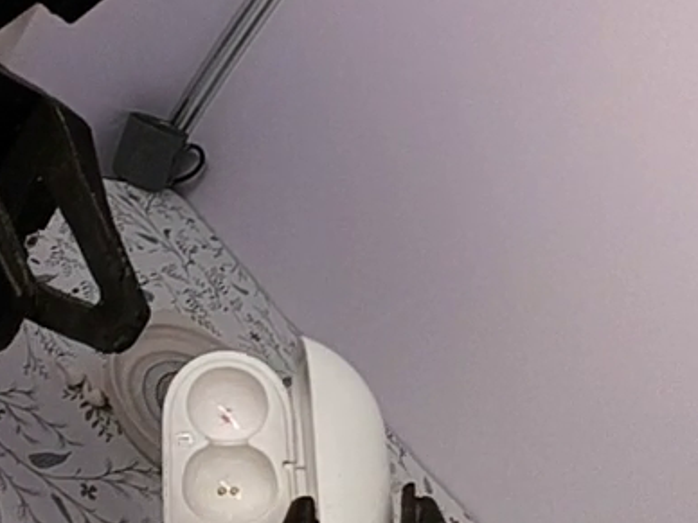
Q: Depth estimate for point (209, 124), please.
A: 87.2 cm
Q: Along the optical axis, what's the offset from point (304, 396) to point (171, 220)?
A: 70.7 cm
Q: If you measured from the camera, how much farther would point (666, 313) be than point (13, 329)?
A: 46.3 cm
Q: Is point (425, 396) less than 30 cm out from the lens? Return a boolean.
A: false
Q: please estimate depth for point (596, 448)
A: 60.0 cm
